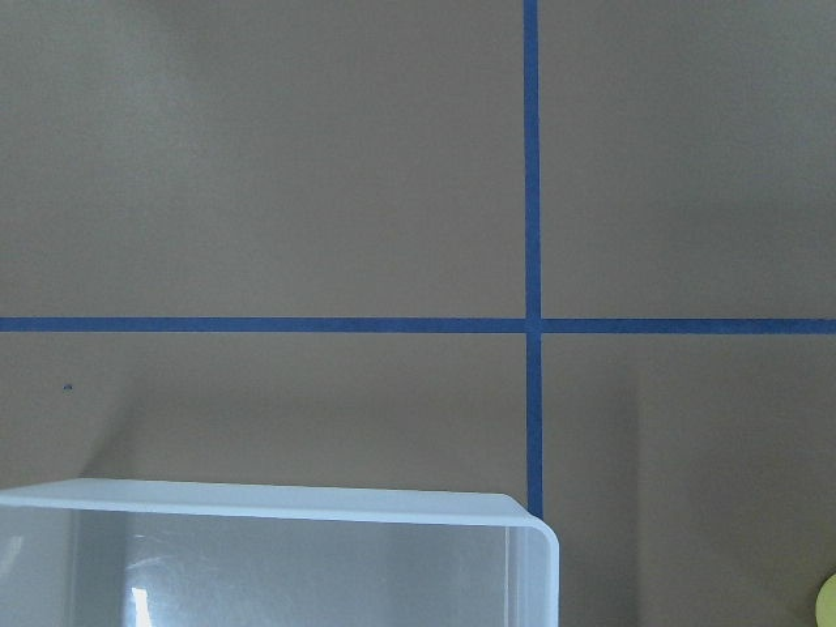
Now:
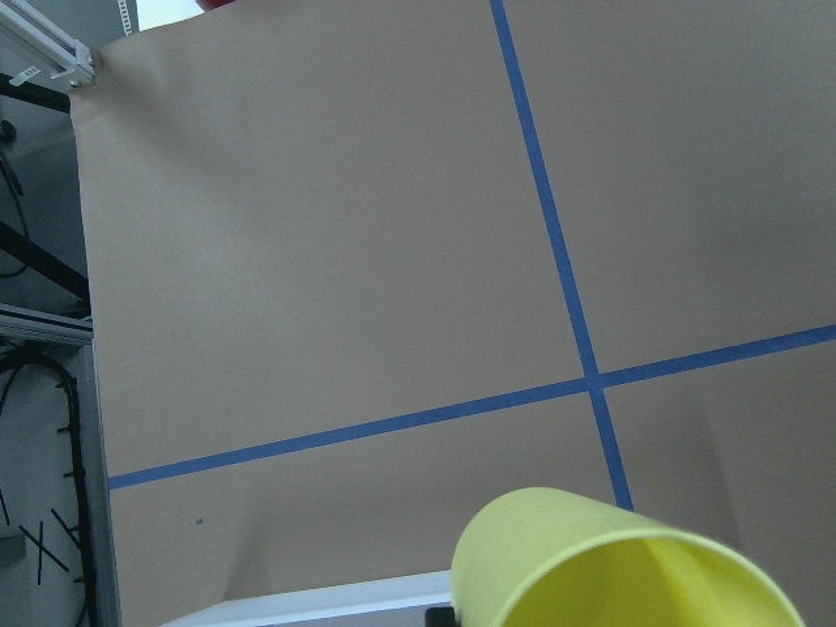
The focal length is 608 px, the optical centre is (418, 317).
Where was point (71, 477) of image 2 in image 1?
out of view
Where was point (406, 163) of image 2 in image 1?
[387, 40]
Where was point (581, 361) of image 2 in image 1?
[526, 301]
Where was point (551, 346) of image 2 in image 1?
[498, 278]
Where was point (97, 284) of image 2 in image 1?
out of view
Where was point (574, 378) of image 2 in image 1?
[514, 317]
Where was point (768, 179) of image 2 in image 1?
[758, 156]
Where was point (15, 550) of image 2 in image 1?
out of view
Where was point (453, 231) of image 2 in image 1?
[423, 130]
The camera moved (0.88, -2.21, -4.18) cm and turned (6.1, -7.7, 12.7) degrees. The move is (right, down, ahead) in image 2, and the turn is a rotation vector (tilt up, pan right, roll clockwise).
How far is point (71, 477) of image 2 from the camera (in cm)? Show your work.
In image 1: out of view, so can't triangulate
Estimated depth ≈ 131.4 cm
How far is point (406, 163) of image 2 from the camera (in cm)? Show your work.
In image 1: (387, 40)
Lens distortion: small
Corrected for the turn = (387, 40) rotated by (-6.1, 7.7, -12.7) degrees = (417, 119)
Parallax in y = 119 - 163 = -44 px
Pixels from centre = 119 - 317 = -198 px
Depth = (focal length * move down - pixels from centre * move ahead) / parallax = (608 * (-2.21) - (-198) * (-4.18)) / (-44) = (-1343.68 - 827.64) / (-44) = -2171.32 / (-44) = 49.3 cm
